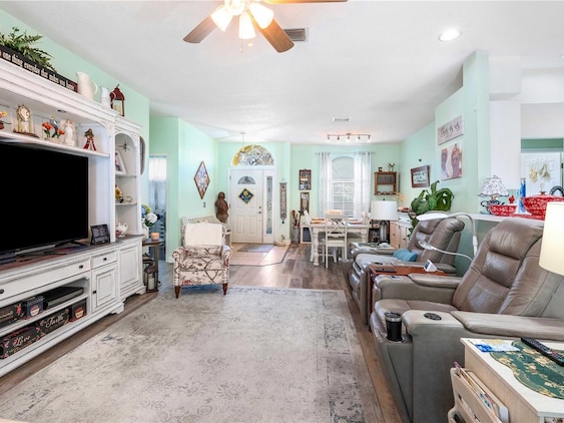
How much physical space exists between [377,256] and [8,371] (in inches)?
133

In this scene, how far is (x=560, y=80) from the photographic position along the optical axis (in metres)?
3.26

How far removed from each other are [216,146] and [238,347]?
242 inches

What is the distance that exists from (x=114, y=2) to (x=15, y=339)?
2.55 metres

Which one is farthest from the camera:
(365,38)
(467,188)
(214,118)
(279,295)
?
(214,118)

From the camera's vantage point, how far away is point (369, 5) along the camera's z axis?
2.15 m

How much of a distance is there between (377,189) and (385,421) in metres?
6.58

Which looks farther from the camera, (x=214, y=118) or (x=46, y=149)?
(x=214, y=118)

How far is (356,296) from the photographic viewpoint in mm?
3110

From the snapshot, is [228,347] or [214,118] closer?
[228,347]

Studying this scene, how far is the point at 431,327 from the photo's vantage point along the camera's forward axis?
4.75 feet

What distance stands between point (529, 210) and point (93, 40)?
3960 mm

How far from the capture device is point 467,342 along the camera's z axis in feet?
4.13

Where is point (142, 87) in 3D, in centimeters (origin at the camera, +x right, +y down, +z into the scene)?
(-187, -166, 387)

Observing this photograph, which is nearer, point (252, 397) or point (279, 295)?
point (252, 397)

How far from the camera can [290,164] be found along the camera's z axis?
780 centimetres

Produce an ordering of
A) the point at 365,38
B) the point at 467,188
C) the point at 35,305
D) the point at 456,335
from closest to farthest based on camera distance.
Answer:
the point at 456,335, the point at 35,305, the point at 365,38, the point at 467,188

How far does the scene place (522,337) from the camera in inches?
51.2

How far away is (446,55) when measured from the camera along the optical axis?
2.92m

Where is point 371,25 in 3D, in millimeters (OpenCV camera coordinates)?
(745, -1556, 2410)

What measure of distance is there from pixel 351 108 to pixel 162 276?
4031 millimetres

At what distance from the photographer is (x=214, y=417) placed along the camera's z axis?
1629 mm

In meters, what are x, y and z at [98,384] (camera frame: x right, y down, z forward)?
(-1.21, 1.14, 1.91)
